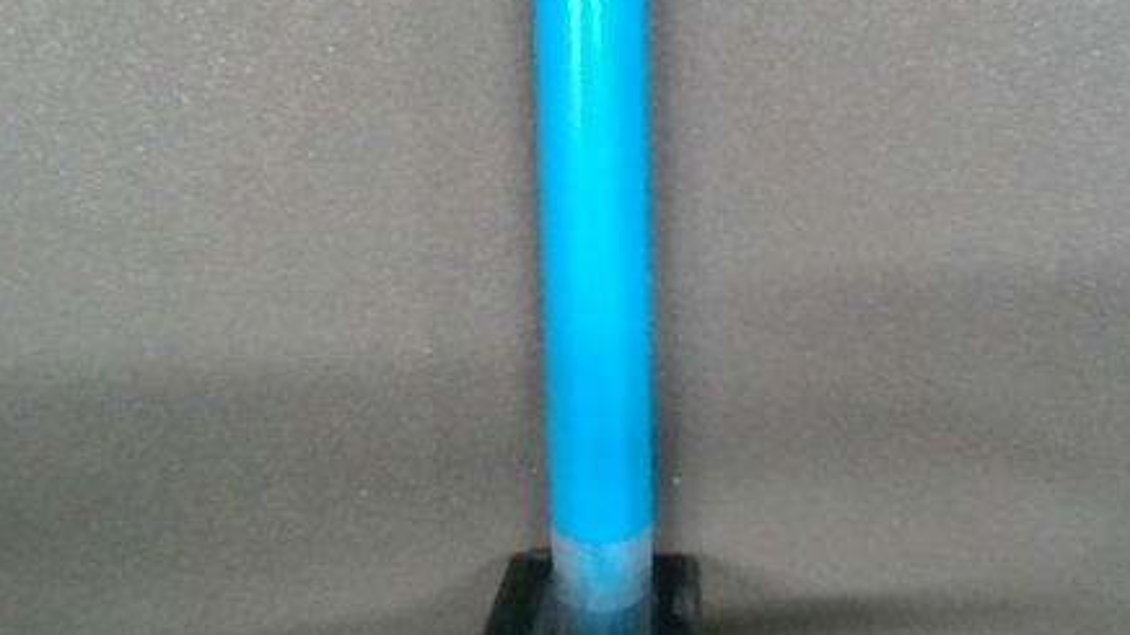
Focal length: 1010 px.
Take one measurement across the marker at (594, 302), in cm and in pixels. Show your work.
Physical size ≈ 1.4 cm
Edges: (545, 303), (649, 302)
Size in pixels = sqrt((649 - 545)^2 + (303 - 302)^2) = 104 px
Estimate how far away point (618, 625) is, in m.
0.144
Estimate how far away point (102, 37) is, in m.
0.148
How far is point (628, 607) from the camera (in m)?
0.144
